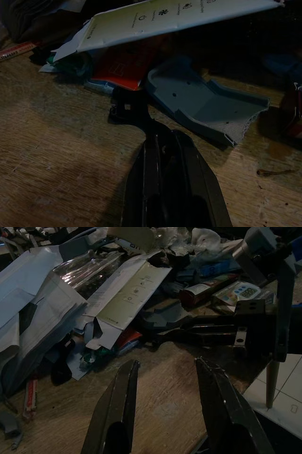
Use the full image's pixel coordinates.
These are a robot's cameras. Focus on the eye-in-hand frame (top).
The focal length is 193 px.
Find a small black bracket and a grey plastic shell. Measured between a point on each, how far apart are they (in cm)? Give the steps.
Small black bracket: pixel (123, 105), depth ≈ 14.5 cm
Grey plastic shell: pixel (208, 104), depth ≈ 14.3 cm
Gap in the image plane ≈ 6.3 cm
Depth gap = 14.5 - 14.3 = 0.2 cm
Total distance = √(gap in the image plane² + depth gap²) = √(6.3² + 0.2²) = 6.3 cm
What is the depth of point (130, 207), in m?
0.066
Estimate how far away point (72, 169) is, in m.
0.114
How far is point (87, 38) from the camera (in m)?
0.136
